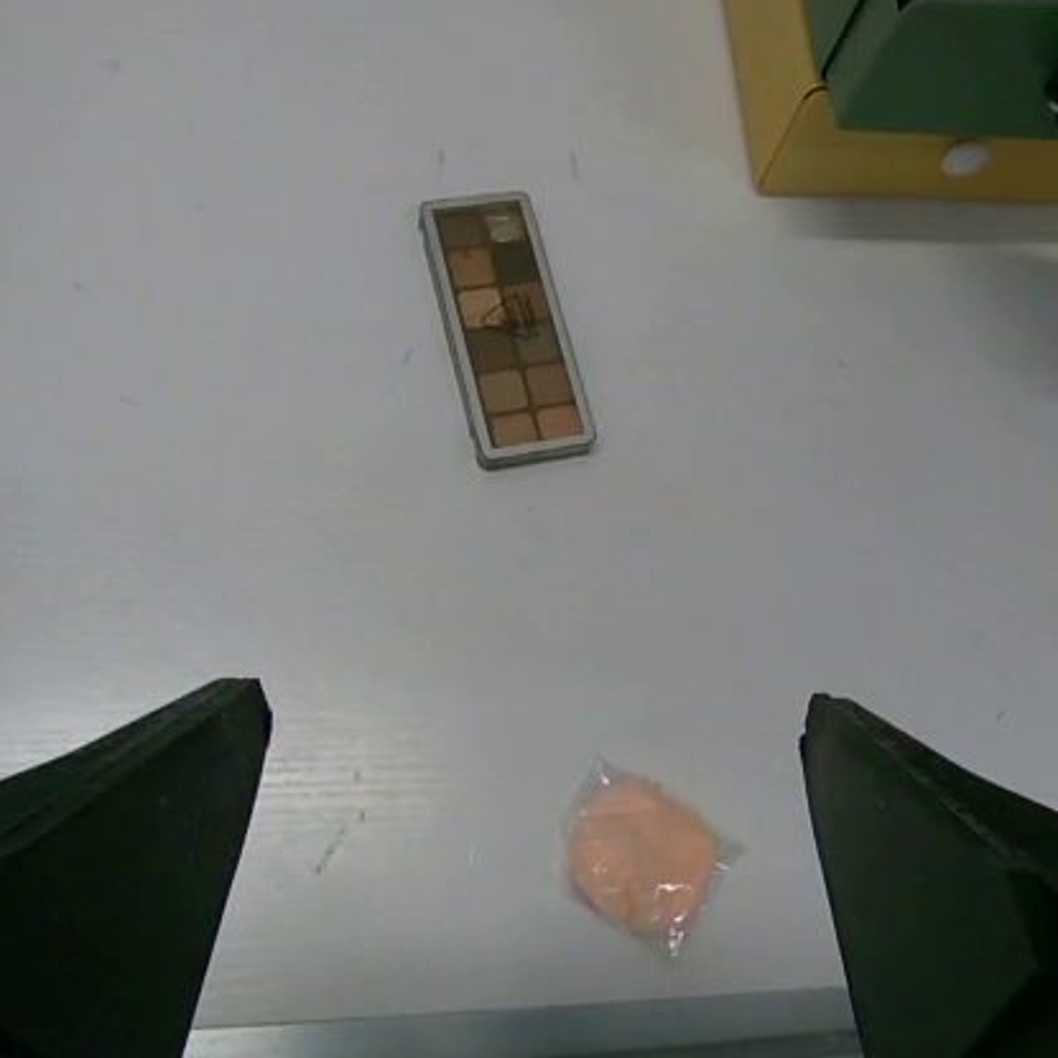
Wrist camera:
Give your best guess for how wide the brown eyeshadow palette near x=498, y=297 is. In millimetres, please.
52 millimetres
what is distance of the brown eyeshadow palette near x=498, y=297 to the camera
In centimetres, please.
45.0 centimetres
